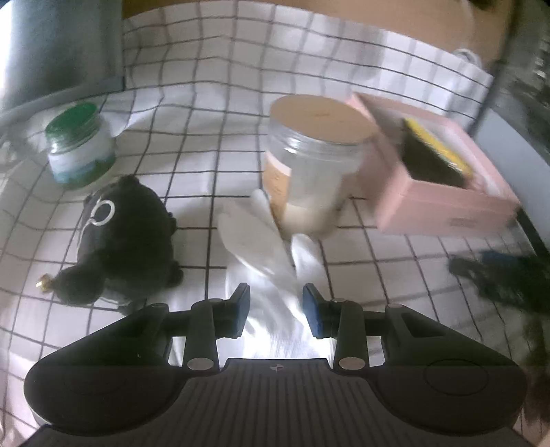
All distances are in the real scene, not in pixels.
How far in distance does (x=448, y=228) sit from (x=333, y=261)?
13.9 cm

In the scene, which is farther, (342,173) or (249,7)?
(249,7)

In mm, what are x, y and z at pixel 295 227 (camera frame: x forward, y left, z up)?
(200, -16, -2)

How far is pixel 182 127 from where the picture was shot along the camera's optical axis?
0.29m

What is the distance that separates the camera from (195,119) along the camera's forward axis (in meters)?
0.30

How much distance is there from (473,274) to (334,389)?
0.608 feet

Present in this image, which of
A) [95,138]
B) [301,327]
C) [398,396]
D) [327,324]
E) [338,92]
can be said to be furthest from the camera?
[338,92]

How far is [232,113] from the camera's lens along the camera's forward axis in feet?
0.99

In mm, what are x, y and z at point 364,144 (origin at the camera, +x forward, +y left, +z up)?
(151, -58, 51)

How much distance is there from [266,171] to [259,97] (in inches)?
7.20

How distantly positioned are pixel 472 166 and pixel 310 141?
1.024 feet

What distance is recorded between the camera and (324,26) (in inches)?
9.90

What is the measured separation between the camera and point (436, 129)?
337mm

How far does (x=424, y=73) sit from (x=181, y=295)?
17.87 inches

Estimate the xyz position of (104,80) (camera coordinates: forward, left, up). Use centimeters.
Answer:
(19.4, 17.8, 15.2)

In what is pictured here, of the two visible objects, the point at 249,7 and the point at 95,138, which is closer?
the point at 95,138

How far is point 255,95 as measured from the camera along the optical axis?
311 millimetres

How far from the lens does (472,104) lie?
32.5 centimetres

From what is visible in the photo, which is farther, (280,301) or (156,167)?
(156,167)

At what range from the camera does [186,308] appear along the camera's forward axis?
16.6 cm

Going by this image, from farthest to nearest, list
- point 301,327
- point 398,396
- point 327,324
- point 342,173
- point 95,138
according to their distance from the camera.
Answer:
point 95,138, point 342,173, point 301,327, point 327,324, point 398,396

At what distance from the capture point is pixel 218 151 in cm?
28.5

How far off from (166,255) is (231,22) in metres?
0.30
